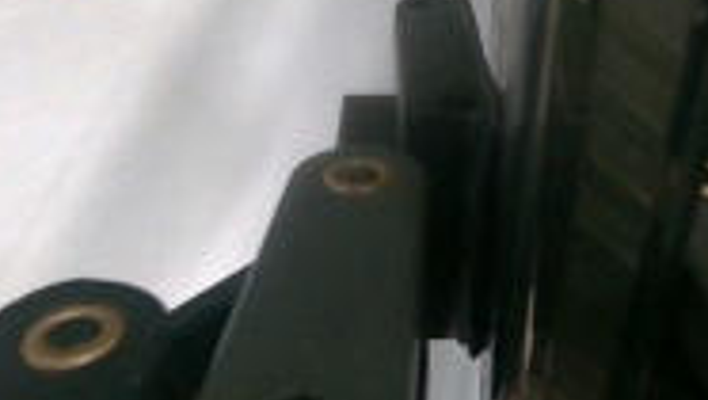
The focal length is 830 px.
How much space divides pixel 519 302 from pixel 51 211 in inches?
4.68

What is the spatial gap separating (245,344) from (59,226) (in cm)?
11.4

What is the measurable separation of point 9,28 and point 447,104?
12.7 centimetres

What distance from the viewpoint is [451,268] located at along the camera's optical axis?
0.090 metres

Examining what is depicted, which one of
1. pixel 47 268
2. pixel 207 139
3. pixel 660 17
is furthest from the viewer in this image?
pixel 207 139

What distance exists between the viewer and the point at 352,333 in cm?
6.4

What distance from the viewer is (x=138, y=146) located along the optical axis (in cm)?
17.9

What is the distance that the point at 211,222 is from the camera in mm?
177

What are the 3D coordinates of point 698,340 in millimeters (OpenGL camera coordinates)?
(28, -12, -67)

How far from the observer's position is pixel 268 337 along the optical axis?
0.064 m

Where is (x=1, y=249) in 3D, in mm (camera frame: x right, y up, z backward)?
(-65, -9, -161)

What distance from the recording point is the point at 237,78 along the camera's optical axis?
195 mm

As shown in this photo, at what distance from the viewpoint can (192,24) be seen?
0.647ft

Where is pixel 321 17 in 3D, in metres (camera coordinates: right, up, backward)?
(-0.008, 0.047, -0.212)

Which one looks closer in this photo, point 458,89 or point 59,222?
point 458,89

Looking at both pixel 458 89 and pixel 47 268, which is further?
pixel 47 268

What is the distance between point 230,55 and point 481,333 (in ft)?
0.404

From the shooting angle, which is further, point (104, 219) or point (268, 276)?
point (104, 219)

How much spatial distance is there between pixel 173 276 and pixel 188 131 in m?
0.034

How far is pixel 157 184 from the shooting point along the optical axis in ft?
0.579

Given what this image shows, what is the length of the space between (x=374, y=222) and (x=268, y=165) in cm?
11.5

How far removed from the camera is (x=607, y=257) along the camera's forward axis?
0.066 metres

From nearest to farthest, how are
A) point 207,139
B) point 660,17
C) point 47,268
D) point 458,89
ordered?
point 660,17
point 458,89
point 47,268
point 207,139
